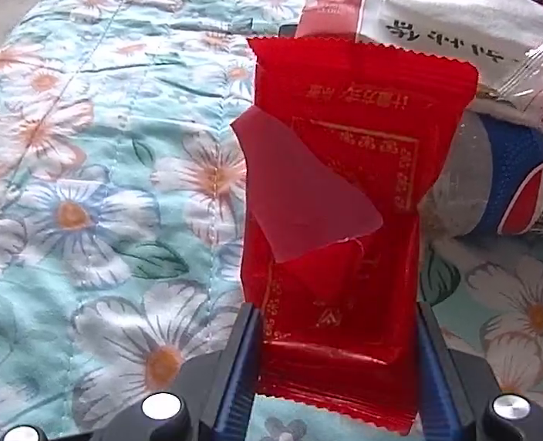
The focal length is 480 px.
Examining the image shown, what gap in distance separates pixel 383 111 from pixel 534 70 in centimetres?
10.9

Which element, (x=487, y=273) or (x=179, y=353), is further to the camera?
(x=487, y=273)

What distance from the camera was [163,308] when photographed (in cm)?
16.8

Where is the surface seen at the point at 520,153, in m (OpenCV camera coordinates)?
(0.106, -0.029, 0.182)

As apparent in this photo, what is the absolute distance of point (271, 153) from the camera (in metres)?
0.122

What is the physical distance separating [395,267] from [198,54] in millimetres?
243

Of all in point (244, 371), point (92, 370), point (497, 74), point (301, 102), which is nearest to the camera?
point (244, 371)

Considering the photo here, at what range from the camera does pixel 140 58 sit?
0.957 ft

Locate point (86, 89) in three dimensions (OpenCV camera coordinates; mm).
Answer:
(-111, -75, 259)

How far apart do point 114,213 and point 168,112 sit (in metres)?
0.076

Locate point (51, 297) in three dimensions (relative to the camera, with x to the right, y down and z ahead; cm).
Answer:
(-8.3, 2.9, 16.2)

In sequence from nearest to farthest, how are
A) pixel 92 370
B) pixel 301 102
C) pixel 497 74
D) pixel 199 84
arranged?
1. pixel 301 102
2. pixel 92 370
3. pixel 497 74
4. pixel 199 84

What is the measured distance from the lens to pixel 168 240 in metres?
0.190

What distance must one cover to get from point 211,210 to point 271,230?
9.1cm

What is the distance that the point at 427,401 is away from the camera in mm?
91

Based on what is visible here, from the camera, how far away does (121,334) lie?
0.515 feet

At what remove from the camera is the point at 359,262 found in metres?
0.112

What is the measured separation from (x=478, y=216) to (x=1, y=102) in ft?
0.860

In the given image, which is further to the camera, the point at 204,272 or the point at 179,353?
the point at 204,272

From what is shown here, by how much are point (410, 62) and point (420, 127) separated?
16 mm

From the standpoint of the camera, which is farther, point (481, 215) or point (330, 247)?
point (481, 215)

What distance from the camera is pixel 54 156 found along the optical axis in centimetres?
21.4

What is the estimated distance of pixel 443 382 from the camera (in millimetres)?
86
